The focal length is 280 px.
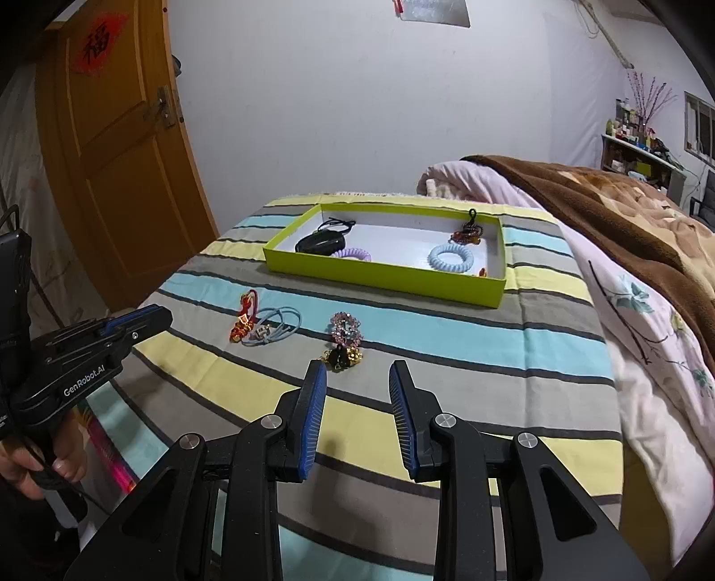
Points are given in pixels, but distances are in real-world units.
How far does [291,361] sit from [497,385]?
0.558ft

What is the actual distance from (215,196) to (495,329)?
4.755ft

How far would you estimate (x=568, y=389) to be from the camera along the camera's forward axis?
6.33 inches

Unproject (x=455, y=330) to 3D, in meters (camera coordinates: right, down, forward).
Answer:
(0.088, 0.027, 0.231)

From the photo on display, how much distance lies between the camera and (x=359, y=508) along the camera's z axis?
13.1 centimetres

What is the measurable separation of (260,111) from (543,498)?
1.43 metres

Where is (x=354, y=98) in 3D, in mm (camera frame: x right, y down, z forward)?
(-3, -950, 1044)

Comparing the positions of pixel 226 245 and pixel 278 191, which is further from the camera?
pixel 278 191

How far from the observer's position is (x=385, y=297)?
10.90 inches

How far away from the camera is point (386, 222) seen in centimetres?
39.7

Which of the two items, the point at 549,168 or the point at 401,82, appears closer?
the point at 549,168

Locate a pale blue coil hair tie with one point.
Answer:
[450, 256]

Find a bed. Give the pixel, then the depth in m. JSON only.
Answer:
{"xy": [447, 340], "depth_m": 0.225}

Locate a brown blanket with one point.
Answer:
(626, 215)

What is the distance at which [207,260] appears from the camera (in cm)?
39.7

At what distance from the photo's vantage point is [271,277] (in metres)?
0.33

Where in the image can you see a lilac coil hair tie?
(354, 253)

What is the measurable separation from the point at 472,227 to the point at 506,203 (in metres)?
0.27

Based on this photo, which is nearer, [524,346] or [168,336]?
[524,346]

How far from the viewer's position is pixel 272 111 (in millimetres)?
1025

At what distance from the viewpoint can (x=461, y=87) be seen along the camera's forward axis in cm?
103.3

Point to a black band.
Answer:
[320,242]

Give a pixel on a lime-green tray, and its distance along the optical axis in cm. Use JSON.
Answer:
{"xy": [384, 273], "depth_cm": 26.9}
